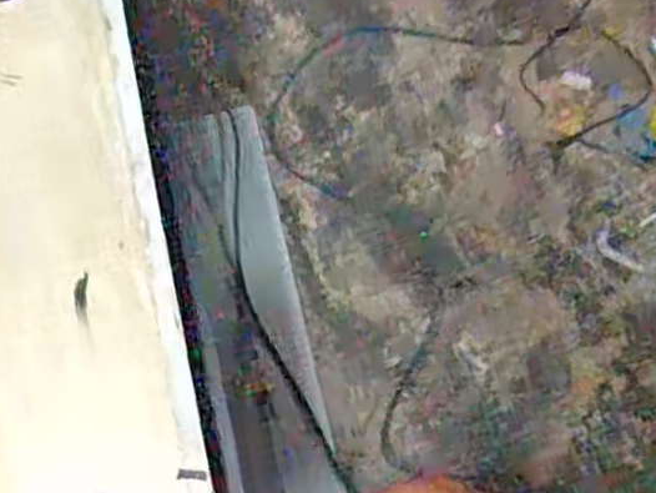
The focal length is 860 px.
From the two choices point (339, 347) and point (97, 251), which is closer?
point (97, 251)

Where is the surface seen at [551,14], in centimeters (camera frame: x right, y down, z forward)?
(40.2, -41.6, 153.9)

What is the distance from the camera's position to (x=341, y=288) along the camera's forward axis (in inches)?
54.42

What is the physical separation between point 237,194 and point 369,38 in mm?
385

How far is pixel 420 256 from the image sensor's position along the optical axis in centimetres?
143.1

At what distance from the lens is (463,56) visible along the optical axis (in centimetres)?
152.0

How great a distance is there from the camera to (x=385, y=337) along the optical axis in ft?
4.517

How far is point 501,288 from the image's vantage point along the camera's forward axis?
4.648ft

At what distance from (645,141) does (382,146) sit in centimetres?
44.4

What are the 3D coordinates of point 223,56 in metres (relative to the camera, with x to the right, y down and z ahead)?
(-0.177, -0.322, 1.452)

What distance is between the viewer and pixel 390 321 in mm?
1390

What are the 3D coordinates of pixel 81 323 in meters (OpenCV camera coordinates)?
(-0.198, 0.062, 0.687)

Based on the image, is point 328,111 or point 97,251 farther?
point 328,111

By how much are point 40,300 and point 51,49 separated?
8.96 inches

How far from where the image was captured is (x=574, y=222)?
1430 millimetres

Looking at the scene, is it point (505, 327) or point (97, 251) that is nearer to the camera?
point (97, 251)

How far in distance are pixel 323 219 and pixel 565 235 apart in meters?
0.403

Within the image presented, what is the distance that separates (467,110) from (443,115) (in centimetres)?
4.2

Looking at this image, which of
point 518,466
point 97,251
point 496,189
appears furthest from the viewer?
point 496,189

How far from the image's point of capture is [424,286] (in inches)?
55.56

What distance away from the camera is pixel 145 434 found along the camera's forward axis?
665 millimetres

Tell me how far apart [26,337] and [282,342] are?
693 millimetres

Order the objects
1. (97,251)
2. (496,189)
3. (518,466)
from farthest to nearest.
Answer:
(496,189), (518,466), (97,251)
